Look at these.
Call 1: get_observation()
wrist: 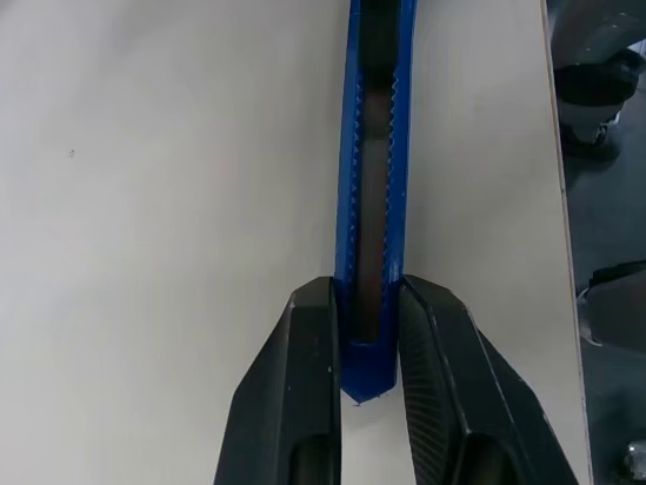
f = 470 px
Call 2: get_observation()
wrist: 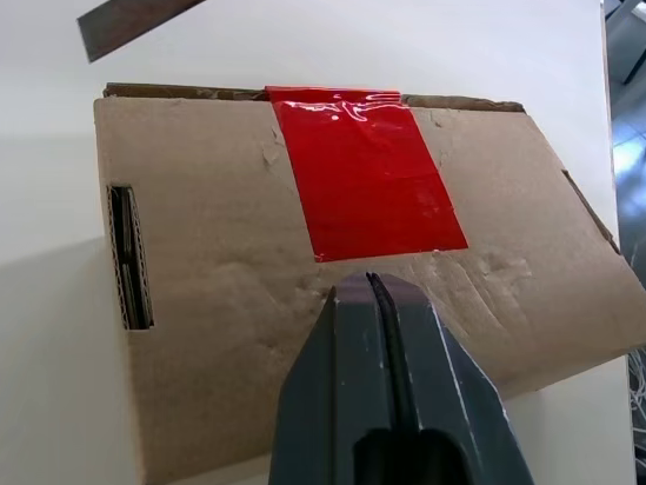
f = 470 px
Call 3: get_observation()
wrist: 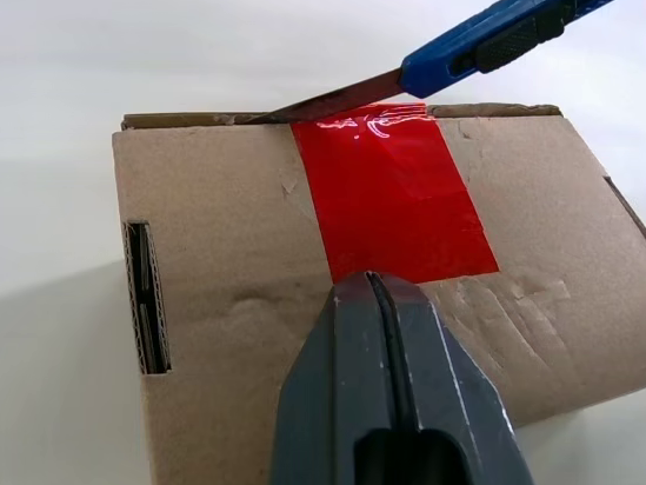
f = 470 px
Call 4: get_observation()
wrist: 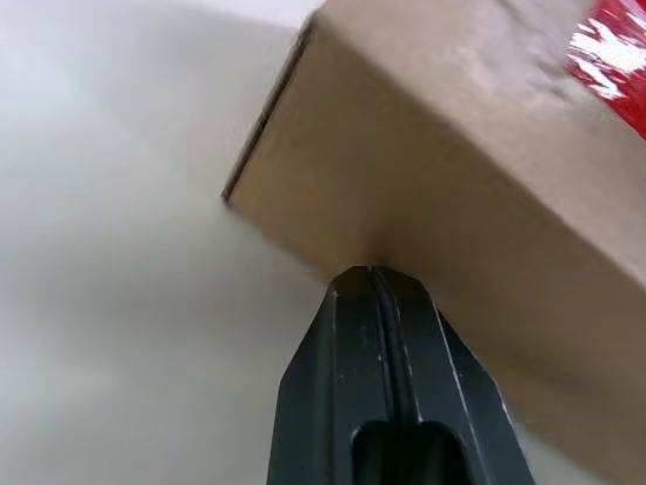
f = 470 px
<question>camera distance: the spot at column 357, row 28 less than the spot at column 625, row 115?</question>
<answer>Yes</answer>
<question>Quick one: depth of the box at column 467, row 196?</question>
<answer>~6.9 centimetres</answer>
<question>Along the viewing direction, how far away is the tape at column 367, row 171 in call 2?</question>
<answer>~12.8 centimetres</answer>
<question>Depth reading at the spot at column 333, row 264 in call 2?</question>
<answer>~11.0 centimetres</answer>
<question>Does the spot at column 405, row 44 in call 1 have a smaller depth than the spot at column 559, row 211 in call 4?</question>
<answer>No</answer>
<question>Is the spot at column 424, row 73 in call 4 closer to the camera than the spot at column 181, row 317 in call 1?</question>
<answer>Yes</answer>
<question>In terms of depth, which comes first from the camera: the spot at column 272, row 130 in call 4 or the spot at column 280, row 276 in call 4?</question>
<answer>The spot at column 272, row 130 in call 4</answer>
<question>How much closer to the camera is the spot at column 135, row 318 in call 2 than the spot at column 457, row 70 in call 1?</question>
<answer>2.4 centimetres</answer>
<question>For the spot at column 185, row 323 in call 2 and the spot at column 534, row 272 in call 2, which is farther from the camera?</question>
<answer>The spot at column 534, row 272 in call 2</answer>
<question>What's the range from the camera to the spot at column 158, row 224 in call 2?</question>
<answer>~10.4 centimetres</answer>
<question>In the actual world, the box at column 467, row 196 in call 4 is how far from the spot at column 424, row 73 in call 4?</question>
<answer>~1.9 centimetres</answer>
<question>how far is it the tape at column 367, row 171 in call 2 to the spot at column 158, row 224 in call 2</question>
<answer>~5.6 centimetres</answer>
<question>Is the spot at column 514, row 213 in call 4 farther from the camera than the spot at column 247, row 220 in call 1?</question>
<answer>No</answer>
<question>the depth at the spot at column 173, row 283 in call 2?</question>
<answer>~9.7 centimetres</answer>
